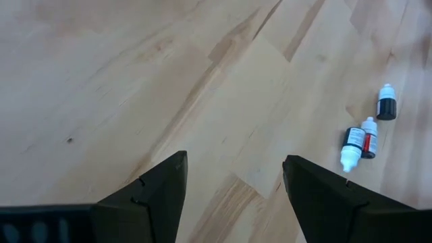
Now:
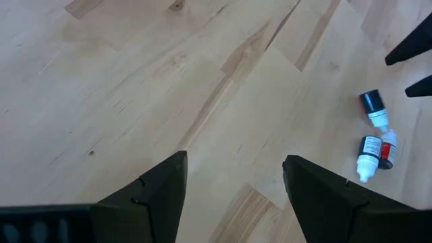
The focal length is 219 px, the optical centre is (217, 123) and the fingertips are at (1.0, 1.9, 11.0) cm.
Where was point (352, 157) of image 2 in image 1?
[336, 147]
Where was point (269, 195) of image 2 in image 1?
[255, 184]
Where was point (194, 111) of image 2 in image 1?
[179, 98]
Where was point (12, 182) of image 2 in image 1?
out of view
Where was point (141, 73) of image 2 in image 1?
[123, 58]
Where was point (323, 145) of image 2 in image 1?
[309, 136]
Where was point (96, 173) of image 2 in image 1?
[75, 162]
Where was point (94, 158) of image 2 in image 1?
[73, 146]
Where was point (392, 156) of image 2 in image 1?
[374, 146]
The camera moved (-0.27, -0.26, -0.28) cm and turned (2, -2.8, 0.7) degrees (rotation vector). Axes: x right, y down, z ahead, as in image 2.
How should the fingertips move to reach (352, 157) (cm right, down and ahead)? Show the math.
Match in image 1: (336, 147)
Lens distortion: small
Without the rotation = (336, 147) rotated by (-2, 2.8, -0.7) degrees = (351, 154)
Disparity in y = 154 − 157 = -3 px, too small to triangulate
Estimated depth ≈ 22.5 cm
Right of the camera = (x − centre x) × depth ÷ focal length = (352 − 217) × 22.5 ÷ 219 = 13.9 cm
Down from the camera = (y − centre y) × depth ÷ focal length = (157 − 123) × 22.5 ÷ 219 = 3.5 cm
Offset = (right, down, depth) − fingertips = (13.9, 3.5, 22.5) − (1.0, 1.9, 11.0) = (12.9, 1.6, 11.5) cm
Between the fingers? no
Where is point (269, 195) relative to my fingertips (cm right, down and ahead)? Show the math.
Match in image 1: (255, 184)
Lens distortion: small
Without the rotation = (255, 184) rotated by (-2, 2.8, -0.7) degrees = (267, 192)
Disparity in y = 192 − 195 = -3 px, too small to triangulate
Estimated depth ≈ 17.7 cm
Right of the camera = (x − centre x) × depth ÷ focal length = (269 − 217) × 17.7 ÷ 219 = 4.2 cm
Down from the camera = (y − centre y) × depth ÷ focal length = (195 − 123) × 17.7 ÷ 219 = 5.8 cm
Offset = (right, down, depth) − fingertips = (4.2, 5.8, 17.7) − (1.0, 1.9, 11.0) = (3.2, 3.9, 6.7) cm
Between the fingers? no
